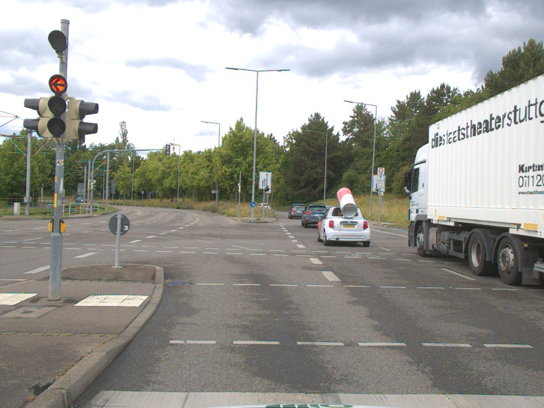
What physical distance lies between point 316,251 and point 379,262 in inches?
143

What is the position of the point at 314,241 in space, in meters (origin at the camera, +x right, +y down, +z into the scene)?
(1.76, 1.49, 22.79)

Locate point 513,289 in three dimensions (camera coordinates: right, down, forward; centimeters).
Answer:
(444, 150, 1005)

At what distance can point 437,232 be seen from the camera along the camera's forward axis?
1529 cm

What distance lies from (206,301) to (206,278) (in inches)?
86.8

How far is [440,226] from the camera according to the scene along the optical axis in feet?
51.3

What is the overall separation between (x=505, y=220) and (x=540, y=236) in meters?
1.09

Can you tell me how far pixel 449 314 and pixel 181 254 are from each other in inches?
374

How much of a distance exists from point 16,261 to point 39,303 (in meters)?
6.06

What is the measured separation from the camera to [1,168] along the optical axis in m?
70.8

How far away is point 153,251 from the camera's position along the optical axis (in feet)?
54.1

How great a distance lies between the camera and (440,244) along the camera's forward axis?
49.2 ft

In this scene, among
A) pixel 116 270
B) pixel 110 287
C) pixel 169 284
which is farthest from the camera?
pixel 116 270

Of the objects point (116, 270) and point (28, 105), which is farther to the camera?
point (116, 270)

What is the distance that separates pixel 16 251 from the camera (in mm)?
15700

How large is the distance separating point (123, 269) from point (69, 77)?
163 inches

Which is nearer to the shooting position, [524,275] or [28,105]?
[28,105]

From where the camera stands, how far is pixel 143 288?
30.2 ft

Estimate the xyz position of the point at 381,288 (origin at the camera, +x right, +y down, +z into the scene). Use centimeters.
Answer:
(196, 143, 979)

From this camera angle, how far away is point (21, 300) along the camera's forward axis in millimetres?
8033

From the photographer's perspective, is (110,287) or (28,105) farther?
(110,287)

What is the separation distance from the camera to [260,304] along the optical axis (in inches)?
322

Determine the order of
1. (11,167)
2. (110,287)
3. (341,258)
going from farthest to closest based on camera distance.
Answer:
(11,167) > (341,258) > (110,287)
